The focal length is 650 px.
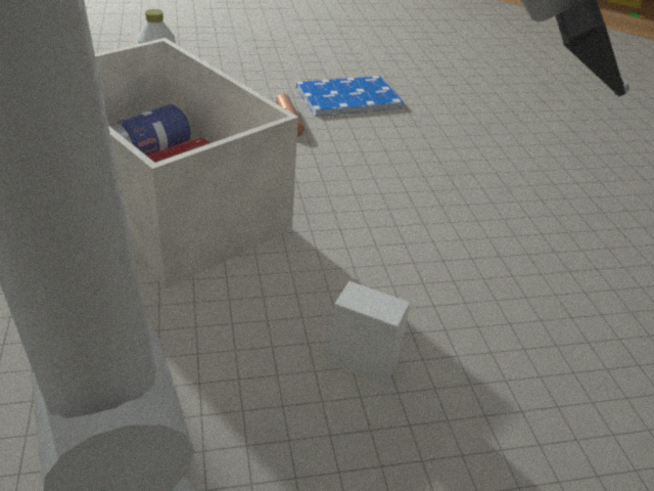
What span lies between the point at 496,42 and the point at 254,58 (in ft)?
1.888

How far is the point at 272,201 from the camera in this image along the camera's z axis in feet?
2.717

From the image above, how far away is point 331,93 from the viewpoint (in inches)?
47.22

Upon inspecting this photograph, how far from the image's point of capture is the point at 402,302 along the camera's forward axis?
65.6 cm

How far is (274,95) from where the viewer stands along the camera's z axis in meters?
1.205

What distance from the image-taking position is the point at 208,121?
0.928 m

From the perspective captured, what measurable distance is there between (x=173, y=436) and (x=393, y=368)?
0.359 meters

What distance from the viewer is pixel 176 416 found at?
390 mm

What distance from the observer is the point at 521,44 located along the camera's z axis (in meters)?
1.507

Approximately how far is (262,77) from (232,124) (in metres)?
0.414

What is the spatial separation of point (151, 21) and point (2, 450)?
756 mm

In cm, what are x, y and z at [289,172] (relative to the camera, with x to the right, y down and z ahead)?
(-4.8, -9.3, 82.3)

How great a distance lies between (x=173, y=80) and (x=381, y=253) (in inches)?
16.09

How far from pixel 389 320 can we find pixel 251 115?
0.357 metres

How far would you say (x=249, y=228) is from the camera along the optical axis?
825 millimetres

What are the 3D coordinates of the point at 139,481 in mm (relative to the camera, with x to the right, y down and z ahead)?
(-115, 144, 394)

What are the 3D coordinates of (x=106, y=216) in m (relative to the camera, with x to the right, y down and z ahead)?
(-0.103, -0.014, 0.301)

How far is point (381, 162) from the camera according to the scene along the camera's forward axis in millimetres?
1044
